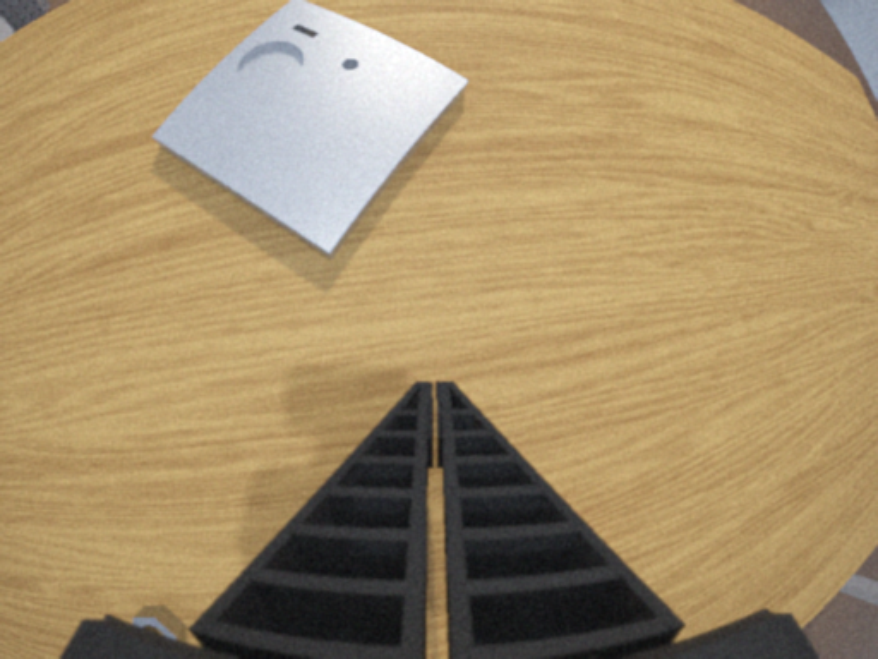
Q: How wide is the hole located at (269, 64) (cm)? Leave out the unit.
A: 3.6
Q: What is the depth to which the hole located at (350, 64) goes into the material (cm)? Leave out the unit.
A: 0.8
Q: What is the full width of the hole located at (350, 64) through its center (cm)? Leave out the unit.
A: 0.9
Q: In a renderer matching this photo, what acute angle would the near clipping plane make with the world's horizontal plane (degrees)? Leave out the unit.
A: 10
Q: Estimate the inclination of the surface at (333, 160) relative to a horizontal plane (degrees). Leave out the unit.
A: 0
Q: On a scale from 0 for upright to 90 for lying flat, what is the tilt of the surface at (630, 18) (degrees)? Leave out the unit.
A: 90
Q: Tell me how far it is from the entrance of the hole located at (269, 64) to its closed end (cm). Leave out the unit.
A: 0.4
